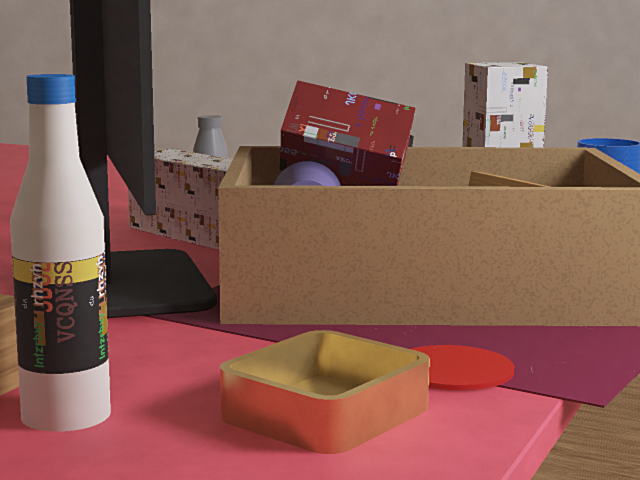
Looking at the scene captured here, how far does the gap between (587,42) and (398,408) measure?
12.104ft

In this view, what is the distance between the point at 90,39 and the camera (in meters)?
1.01

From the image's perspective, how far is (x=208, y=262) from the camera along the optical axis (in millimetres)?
1202

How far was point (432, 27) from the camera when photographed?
4180mm

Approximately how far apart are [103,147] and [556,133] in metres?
3.44

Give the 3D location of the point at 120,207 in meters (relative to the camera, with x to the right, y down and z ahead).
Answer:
(-0.266, -0.043, 1.500)

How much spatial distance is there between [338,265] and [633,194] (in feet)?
0.84

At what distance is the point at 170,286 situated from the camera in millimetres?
1060

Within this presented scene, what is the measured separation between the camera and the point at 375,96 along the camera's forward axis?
4.23 meters

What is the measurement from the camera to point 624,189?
37.53 inches

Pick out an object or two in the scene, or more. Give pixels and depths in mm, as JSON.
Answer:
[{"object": "bottle", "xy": [59, 271], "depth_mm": 720}, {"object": "tray", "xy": [328, 375], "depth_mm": 843}]

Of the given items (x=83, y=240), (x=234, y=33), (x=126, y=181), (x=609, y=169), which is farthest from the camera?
(x=234, y=33)

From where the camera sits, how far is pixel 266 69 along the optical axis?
4191mm

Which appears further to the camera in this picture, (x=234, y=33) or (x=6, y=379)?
(x=234, y=33)

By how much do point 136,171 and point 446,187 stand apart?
28.0 cm

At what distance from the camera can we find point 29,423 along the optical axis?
749mm

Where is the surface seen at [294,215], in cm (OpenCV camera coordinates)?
(-2.2, -2.1, 95.5)

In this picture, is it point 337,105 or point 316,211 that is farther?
point 337,105
